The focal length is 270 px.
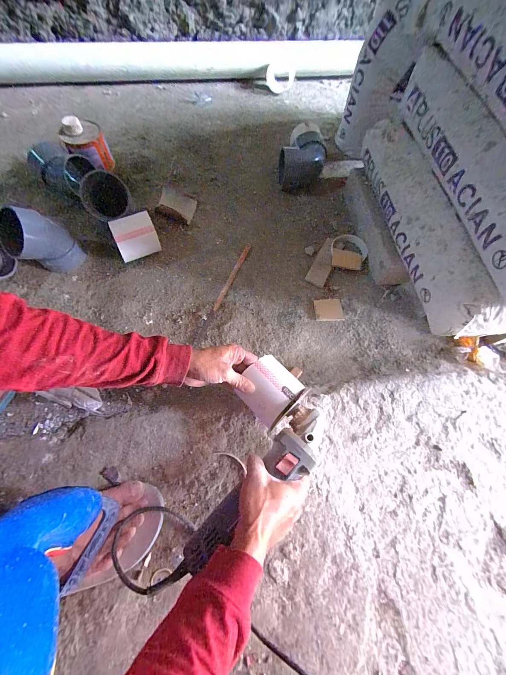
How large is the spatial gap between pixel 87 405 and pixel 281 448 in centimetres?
36.7

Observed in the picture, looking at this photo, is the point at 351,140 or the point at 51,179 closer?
the point at 51,179

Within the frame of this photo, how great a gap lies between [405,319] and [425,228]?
20.4 centimetres

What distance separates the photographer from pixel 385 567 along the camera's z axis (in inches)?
16.49

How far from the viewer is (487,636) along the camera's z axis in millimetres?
398

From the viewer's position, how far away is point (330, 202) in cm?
78.1

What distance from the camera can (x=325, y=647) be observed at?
379mm

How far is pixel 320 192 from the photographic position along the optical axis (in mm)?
798

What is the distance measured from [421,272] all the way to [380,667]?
0.63m

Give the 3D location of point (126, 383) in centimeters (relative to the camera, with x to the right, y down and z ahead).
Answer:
(-17.4, 6.4, 37.7)

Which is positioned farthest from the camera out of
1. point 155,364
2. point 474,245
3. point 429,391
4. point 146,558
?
point 429,391

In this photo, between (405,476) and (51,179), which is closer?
(405,476)

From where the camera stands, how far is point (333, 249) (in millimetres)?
700

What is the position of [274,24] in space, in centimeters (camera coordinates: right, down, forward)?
(8.8, -128.0, 111.3)

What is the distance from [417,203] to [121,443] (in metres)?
0.73

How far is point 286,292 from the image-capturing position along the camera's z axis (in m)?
0.65

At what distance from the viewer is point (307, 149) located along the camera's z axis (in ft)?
2.48

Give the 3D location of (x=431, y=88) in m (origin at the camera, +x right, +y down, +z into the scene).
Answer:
(0.347, -0.485, 0.531)

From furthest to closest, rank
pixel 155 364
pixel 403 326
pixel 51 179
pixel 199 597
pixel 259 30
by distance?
pixel 259 30
pixel 51 179
pixel 403 326
pixel 155 364
pixel 199 597

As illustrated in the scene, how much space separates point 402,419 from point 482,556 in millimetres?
228

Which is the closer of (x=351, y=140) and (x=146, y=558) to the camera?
(x=146, y=558)

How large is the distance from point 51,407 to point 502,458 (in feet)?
2.76

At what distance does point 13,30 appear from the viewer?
96.9 centimetres
